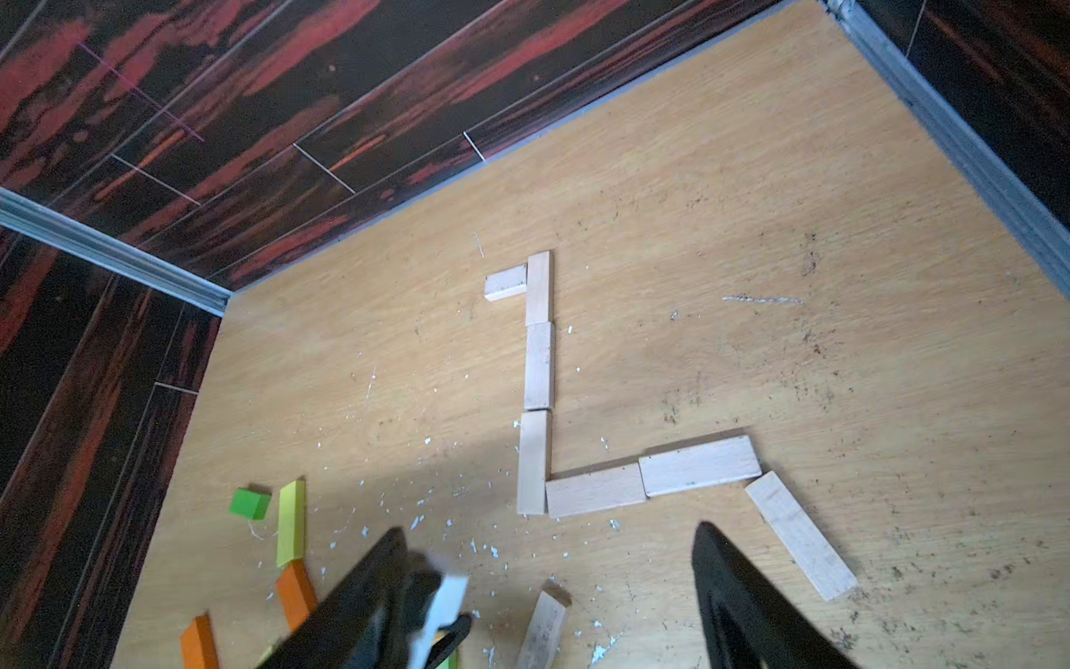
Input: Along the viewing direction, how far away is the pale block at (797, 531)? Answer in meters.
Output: 0.262 m
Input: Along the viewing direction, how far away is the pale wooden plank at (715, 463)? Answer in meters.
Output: 0.296 m
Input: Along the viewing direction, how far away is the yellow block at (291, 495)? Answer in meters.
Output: 0.486 m
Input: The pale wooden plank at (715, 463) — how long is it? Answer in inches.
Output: 3.4 in
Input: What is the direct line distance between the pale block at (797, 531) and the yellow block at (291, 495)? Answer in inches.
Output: 21.9 in
